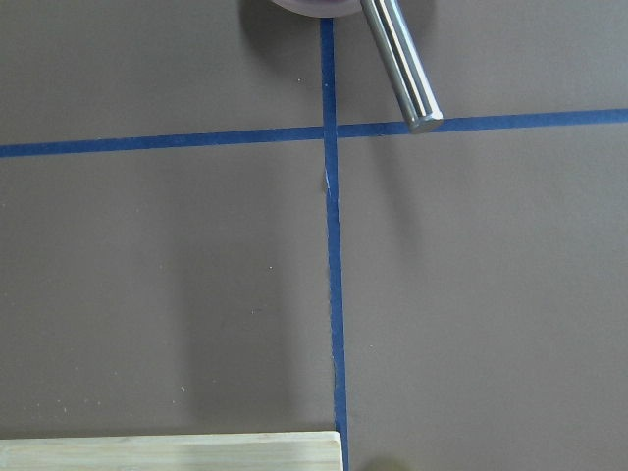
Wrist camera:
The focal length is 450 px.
Estimate depth: the point at 314,179. Tell me briefly.
Answer: The depth is 36.5 centimeters.
Estimate depth: the point at 550,47. Tell me briefly.
Answer: The depth is 34.8 centimeters.
Estimate depth: the point at 401,208. Tell me briefly.
Answer: The depth is 36.2 centimeters.
